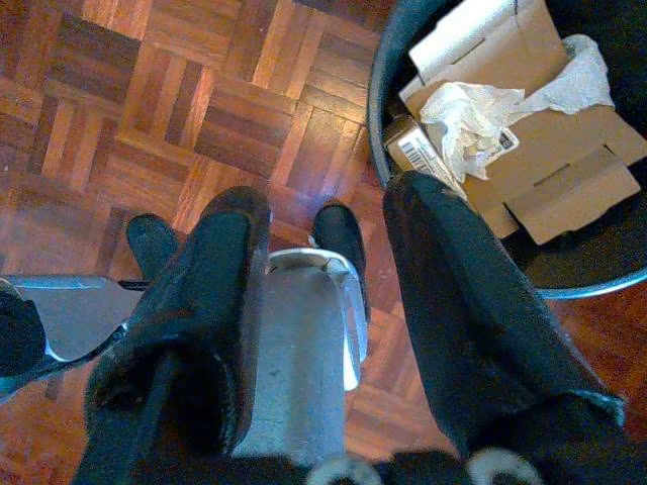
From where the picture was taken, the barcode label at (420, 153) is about 18 inches away.
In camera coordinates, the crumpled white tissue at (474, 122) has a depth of 18 inches.
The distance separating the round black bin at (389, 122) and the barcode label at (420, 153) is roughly 3 inches.
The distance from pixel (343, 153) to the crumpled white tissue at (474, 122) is 9 inches.
